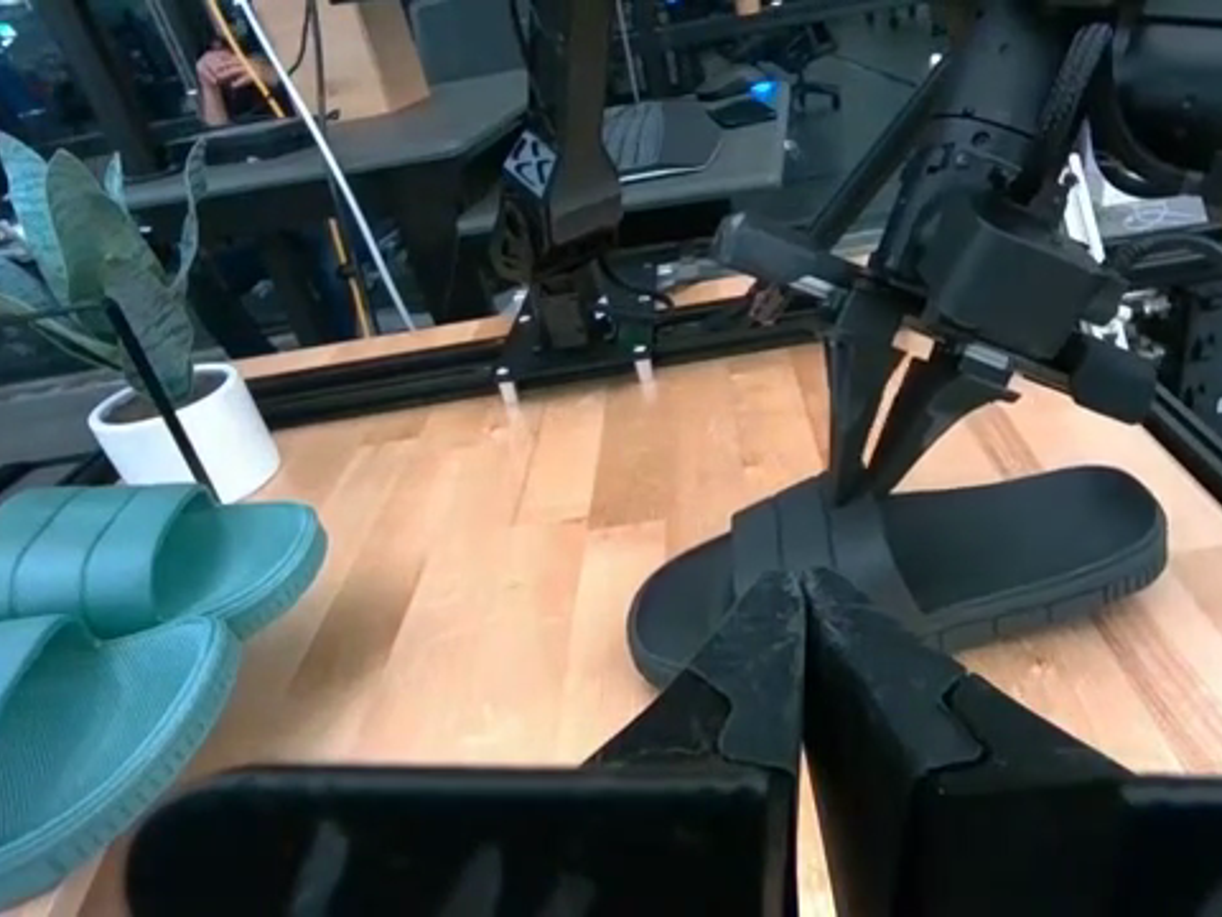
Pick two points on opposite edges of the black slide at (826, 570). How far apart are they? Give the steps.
True span ≈ 23.5 cm
Edges: (639, 592), (1165, 533)
Apparent span = √((1165 - 639)² + (592 - 533)²) = 529 px
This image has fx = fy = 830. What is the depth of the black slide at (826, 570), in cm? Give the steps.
Depth = focal length × true span / apparent span = 830 × 23.5 / 529 = 36.9 cm
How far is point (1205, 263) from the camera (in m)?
0.638
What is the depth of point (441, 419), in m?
0.649
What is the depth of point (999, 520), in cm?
38.5
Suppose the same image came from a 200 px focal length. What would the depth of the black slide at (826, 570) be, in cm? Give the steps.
Depth = focal length × true span / apparent span = 200 × 23.5 / 529 = 8.9 cm
